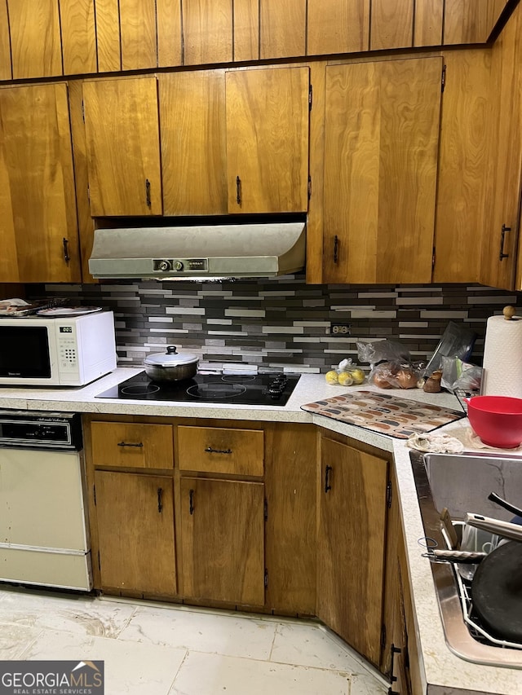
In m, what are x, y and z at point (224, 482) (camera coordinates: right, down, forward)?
(-0.14, 0.54, 2.08)

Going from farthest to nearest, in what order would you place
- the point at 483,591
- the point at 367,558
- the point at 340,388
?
the point at 340,388 → the point at 367,558 → the point at 483,591

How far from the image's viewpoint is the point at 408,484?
132 centimetres

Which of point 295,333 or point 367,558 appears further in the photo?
point 295,333

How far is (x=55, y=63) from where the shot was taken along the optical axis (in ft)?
7.20

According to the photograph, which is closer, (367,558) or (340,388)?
(367,558)

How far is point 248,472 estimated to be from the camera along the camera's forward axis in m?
2.05

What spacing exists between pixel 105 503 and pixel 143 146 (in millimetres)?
1513

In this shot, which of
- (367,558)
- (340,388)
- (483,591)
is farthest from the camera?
(340,388)

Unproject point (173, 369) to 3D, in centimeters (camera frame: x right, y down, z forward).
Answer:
(-38, 10, 228)

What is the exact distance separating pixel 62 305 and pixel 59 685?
5.27ft

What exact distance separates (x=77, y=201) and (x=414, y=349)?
5.42ft

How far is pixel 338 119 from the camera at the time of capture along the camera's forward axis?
2016 mm

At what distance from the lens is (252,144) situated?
2.09m

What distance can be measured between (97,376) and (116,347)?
32 centimetres

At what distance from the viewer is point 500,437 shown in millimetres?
1486

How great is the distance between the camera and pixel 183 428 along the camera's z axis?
6.79 feet

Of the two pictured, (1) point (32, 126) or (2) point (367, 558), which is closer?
(2) point (367, 558)

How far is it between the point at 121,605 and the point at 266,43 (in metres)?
2.39

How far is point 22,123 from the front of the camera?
7.48 feet

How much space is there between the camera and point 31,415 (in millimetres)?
2172

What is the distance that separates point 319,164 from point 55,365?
1.39m

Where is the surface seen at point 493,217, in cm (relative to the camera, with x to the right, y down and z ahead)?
(80, -45, 180)
